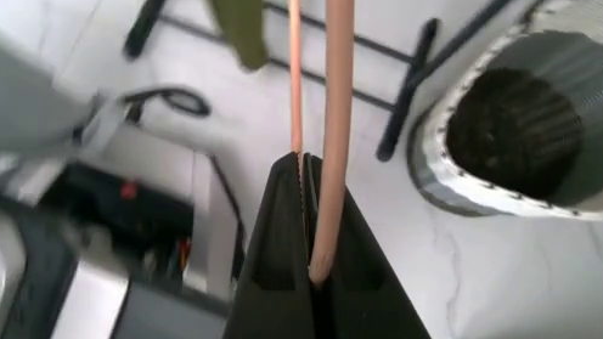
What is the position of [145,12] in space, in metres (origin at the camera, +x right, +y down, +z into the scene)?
(-0.418, -0.420, 1.020)

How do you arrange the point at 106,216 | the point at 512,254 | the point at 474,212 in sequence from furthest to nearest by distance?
1. the point at 512,254
2. the point at 474,212
3. the point at 106,216

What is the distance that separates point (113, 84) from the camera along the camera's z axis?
102.1 cm

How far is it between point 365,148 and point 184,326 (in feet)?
2.58

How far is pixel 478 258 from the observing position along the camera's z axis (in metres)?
1.04

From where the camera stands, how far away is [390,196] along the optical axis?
1.04 meters

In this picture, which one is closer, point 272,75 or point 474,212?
point 474,212

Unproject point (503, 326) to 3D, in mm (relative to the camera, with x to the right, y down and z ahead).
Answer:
(514, 400, 1024)

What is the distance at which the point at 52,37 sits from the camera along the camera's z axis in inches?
40.20

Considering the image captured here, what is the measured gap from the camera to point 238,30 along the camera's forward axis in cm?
58.2

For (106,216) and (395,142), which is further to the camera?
(395,142)

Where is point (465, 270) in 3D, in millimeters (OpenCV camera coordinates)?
(418, 260, 1033)

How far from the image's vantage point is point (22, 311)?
346mm

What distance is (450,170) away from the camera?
1.988ft

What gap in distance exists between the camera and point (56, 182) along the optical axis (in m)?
0.72

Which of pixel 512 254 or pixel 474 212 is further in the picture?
pixel 512 254

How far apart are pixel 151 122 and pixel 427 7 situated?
81.9cm

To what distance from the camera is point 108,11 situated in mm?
1042

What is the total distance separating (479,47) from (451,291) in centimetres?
65.8

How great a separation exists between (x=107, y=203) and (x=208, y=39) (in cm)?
53.8

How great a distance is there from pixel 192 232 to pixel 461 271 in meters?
0.70

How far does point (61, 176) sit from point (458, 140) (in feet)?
3.08

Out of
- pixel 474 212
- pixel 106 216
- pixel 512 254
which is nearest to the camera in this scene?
pixel 106 216
